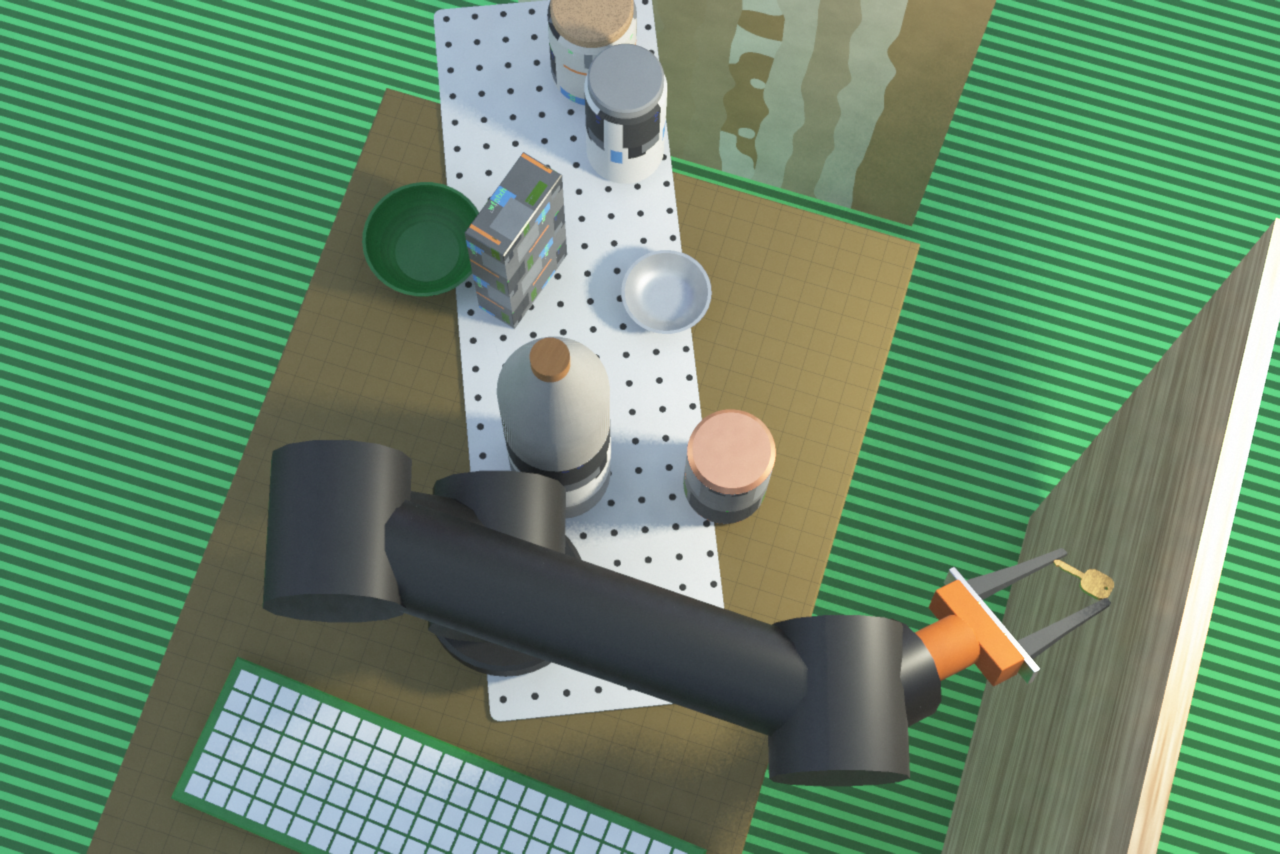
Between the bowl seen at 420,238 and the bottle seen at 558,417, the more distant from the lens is the bowl.
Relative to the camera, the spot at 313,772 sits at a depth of 1.6 m.
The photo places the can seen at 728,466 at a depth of 1.6 m.
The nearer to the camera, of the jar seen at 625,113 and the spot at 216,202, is the jar seen at 625,113.
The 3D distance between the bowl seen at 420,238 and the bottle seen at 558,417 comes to 0.4 m.
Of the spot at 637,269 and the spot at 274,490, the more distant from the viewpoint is the spot at 637,269.
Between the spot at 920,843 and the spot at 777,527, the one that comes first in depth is the spot at 777,527.
